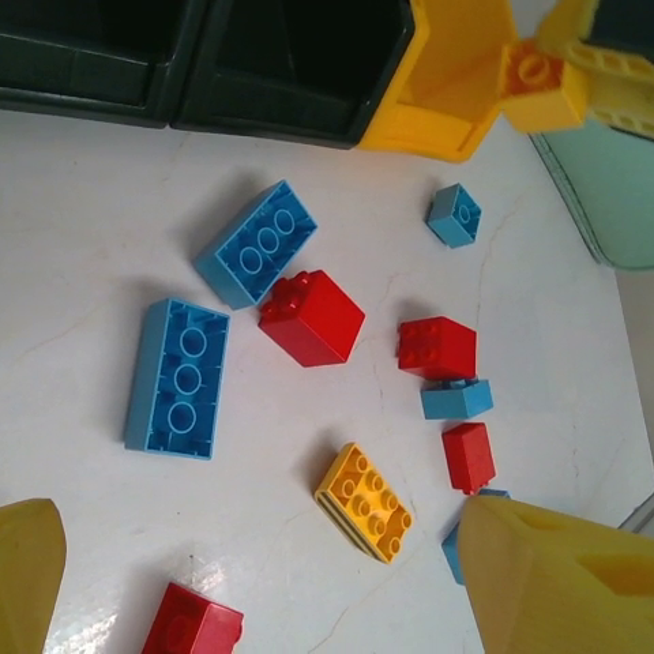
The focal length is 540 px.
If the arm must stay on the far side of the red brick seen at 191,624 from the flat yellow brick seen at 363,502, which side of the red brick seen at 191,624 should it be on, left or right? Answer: left
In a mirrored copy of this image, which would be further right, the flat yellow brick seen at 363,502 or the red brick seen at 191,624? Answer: the red brick
